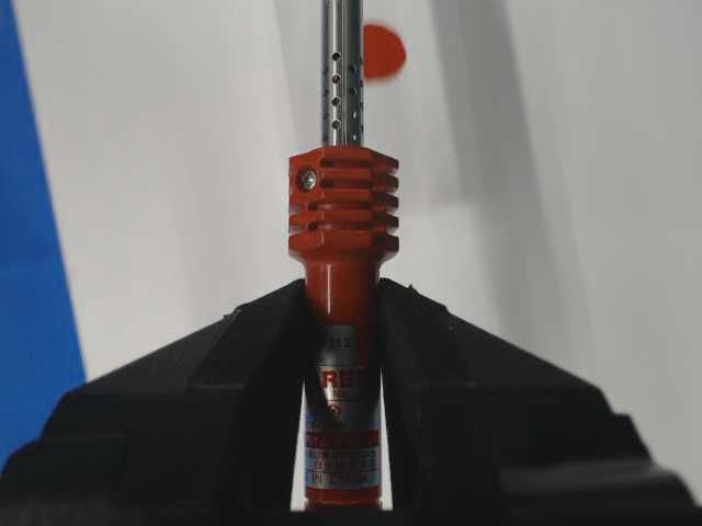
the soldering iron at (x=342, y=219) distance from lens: 14 cm
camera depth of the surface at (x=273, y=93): 23 cm
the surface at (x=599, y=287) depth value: 23 cm
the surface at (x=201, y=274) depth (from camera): 24 cm
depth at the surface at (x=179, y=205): 24 cm
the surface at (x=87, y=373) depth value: 24 cm
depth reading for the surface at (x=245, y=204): 23 cm
